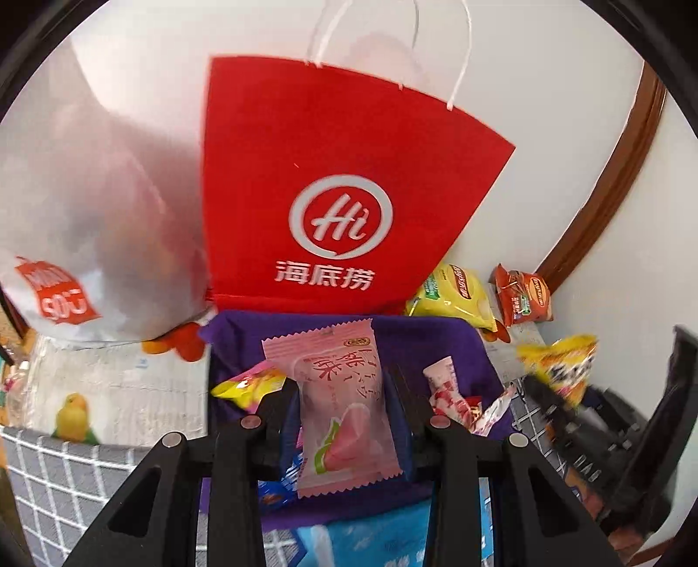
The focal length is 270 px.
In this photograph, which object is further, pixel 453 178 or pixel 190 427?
pixel 190 427

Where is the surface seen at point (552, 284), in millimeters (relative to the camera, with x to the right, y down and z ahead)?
(520, -47, 522)

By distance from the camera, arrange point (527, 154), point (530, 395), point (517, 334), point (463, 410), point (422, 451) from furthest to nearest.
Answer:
point (517, 334) → point (527, 154) → point (463, 410) → point (530, 395) → point (422, 451)

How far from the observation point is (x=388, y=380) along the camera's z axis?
0.10 metres

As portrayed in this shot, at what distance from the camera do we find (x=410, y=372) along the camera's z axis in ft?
1.02

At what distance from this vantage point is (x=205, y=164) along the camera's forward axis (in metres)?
0.15

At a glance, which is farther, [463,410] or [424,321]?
[424,321]

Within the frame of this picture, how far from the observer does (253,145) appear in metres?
0.15

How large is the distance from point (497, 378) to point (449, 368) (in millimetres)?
74

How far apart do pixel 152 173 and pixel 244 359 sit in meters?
0.23

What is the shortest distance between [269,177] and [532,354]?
241 mm

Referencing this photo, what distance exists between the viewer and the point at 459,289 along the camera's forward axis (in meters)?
0.38

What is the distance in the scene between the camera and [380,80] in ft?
0.40

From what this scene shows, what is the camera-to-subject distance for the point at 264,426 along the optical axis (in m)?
0.07

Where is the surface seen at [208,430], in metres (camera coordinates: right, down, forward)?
(-0.111, 0.105, 0.183)

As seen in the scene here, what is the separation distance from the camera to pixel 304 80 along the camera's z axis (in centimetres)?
11.7

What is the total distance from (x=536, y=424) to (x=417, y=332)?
256mm
